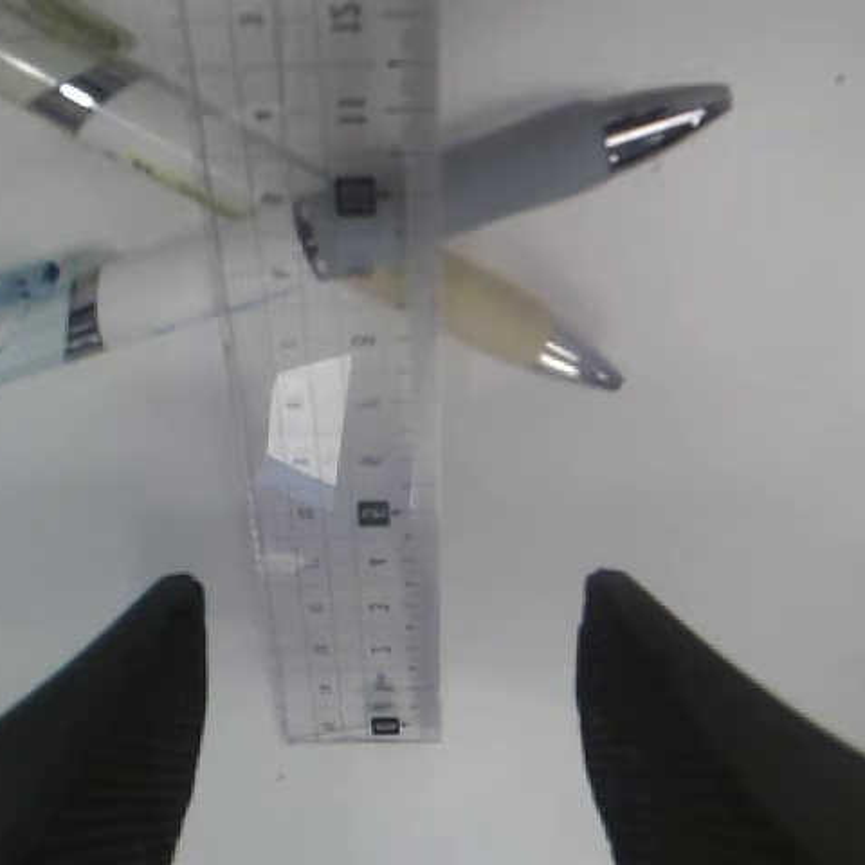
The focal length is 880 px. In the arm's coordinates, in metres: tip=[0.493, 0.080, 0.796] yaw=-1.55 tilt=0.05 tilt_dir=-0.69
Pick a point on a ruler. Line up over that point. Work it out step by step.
Ruler: at (327, 81)
Going straight down, the gripper lands at: (388, 550)
Offset right in the image ~ -0.010 m
Offset up in the image ~ 0.070 m
Image right, in the arm's axes = (cos(yaw), sin(yaw)) = (cos(-1.55), sin(-1.55)) = (0.021, -1.000)
Image up, in the arm's axes = (-sin(yaw), cos(yaw)) = (1.000, 0.021)
Move = offset right * image right + offset up * image up = -0.010 * (0.021, -1.000) + 0.070 * (1.000, 0.021) = (0.070, 0.011) m
Target = tip + move = (0.493, 0.080) + (0.070, 0.011) = (0.563, 0.091) m
Length of the move = sqrt(0.070**2 + 0.011**2) = 0.071 m
Lined up to begin with (within 0.02 m)? 0.071 >= 0.02, so no
